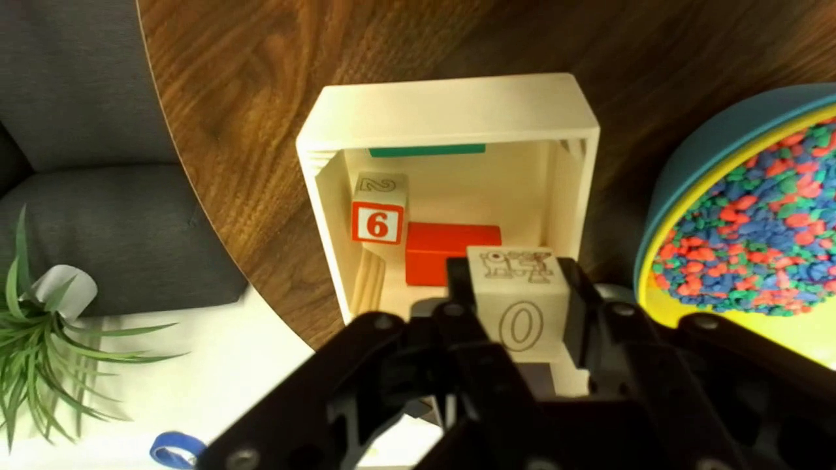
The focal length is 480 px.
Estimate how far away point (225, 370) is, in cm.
103.0
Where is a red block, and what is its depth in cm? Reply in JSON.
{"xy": [439, 242], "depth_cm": 29.9}
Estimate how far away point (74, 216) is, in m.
1.002
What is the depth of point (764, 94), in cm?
24.8
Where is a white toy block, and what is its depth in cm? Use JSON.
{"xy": [379, 201], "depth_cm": 26.8}
